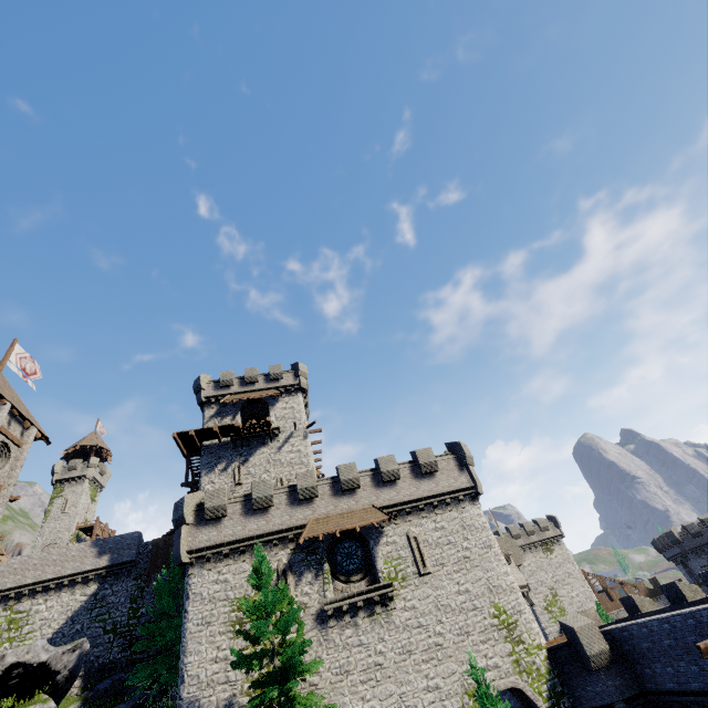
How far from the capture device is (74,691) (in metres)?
26.4

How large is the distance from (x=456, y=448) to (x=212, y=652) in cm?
1966

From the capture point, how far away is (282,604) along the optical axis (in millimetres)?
17438

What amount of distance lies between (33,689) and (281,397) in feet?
80.6

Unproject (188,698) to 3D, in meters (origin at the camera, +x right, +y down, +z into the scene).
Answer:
(-8.20, 17.08, 17.55)

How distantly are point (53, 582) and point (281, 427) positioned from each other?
23.2 meters

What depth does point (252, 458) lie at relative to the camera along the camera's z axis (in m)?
32.2

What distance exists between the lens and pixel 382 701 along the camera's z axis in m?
18.0

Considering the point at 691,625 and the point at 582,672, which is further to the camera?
the point at 582,672

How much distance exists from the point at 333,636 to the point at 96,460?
60.9 m

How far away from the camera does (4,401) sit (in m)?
25.5

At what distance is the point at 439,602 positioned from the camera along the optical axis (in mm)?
21062

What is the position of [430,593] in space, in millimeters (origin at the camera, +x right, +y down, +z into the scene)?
(4632, 14430, 21328)

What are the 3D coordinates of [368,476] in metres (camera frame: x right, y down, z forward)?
(1.09, 8.88, 25.72)

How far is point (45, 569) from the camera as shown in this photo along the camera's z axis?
3136cm

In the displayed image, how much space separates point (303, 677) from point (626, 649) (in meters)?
16.9

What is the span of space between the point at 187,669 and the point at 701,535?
68566 mm

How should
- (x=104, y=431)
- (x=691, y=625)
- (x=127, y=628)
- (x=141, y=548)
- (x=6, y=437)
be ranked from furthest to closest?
(x=104, y=431)
(x=141, y=548)
(x=127, y=628)
(x=6, y=437)
(x=691, y=625)

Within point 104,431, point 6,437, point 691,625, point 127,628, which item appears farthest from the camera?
point 104,431

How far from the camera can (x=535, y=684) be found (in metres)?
18.8

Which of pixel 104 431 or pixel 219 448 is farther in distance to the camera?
pixel 104 431

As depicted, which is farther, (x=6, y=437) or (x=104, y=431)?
(x=104, y=431)

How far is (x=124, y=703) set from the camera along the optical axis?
24.2m
